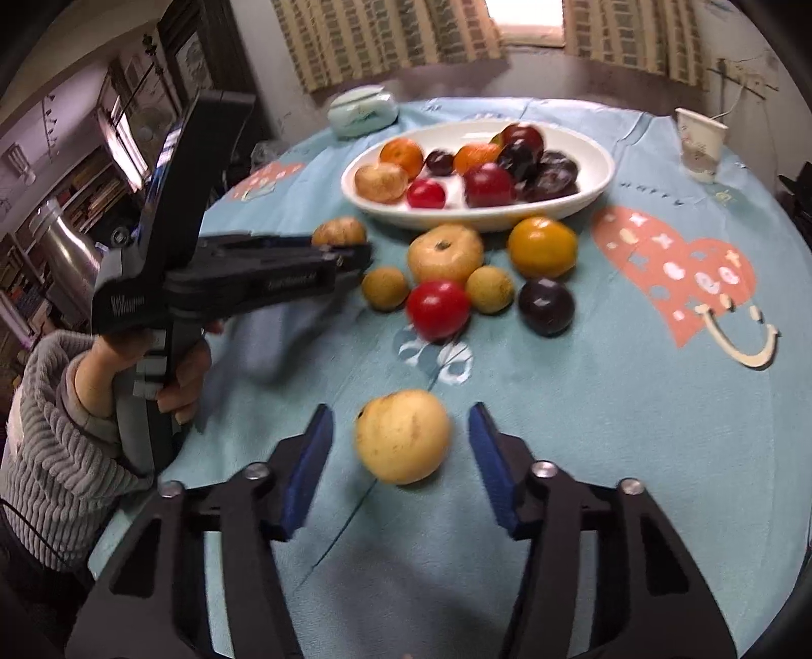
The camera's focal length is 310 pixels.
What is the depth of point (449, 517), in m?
0.108
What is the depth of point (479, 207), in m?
0.198
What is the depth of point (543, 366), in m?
0.141
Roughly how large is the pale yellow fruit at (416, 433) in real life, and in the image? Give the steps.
Actual size ≈ 3.7 cm
Opposite edges: (357, 452), (451, 422)
Apparent size = sqrt((451 - 357)^2 + (452 - 422)^2) = 99 px
